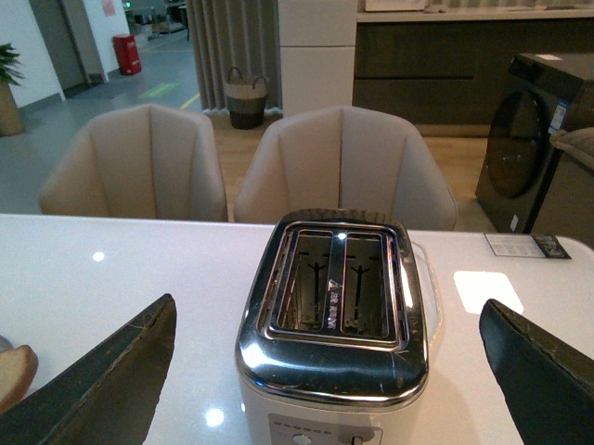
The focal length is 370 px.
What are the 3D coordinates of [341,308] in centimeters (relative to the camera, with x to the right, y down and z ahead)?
(3.8, 6.9, 31.6)

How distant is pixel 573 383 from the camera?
7.0 cm

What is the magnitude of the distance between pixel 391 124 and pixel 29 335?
31.61 inches

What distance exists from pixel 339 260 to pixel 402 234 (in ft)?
0.272

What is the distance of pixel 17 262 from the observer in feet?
2.243

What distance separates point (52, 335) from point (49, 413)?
580 mm

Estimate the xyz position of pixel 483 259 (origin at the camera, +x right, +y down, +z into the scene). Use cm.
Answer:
(34.1, 5.9, 67.4)

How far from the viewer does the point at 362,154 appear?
0.895m

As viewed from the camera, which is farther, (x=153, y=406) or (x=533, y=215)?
(x=533, y=215)

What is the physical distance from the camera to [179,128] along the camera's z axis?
935mm

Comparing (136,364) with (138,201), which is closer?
(136,364)

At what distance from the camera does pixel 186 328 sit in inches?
21.52

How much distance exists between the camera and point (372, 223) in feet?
1.364

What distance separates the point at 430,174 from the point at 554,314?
37.8cm

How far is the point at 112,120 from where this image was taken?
951 millimetres

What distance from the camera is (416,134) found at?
0.870m

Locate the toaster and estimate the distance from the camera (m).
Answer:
(334,315), 0.310 m

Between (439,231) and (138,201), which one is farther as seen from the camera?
(138,201)
